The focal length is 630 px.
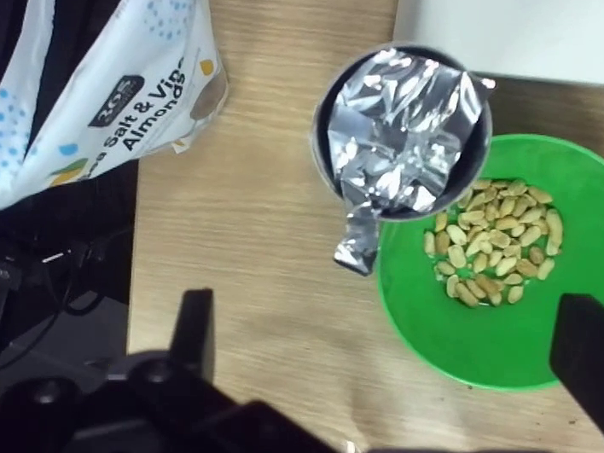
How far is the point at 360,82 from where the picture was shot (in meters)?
0.238

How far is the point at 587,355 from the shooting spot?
5.81 inches

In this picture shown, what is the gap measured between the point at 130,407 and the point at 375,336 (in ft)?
1.213

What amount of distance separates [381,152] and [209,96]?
0.181 meters

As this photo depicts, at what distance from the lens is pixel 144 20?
0.950 feet

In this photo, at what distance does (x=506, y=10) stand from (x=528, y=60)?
0.102 ft

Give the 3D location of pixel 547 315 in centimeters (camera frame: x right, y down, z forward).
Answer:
(16.7, 6.1, 43.4)

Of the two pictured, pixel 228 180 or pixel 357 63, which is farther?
pixel 228 180

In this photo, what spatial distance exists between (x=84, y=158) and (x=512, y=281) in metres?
0.296

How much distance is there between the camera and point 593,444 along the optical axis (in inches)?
18.24

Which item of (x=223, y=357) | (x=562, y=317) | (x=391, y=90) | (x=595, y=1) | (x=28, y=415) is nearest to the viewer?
(x=28, y=415)

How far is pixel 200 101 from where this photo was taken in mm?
384

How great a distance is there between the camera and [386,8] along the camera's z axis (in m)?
0.422

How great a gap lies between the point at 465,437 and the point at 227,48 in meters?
0.334

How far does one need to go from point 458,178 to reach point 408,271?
0.212m

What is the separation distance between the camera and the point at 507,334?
0.431 meters

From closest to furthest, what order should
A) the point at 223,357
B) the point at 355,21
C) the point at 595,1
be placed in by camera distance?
the point at 595,1 < the point at 355,21 < the point at 223,357

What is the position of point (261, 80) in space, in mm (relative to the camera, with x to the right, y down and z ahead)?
(-29, -102, 438)

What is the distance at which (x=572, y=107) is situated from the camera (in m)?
0.422

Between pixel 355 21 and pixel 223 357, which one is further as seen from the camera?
pixel 223 357

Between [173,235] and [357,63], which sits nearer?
[357,63]

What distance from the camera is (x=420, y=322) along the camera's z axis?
0.430 m

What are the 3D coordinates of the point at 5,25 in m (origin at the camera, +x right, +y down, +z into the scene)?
(-0.191, -0.130, 0.398)
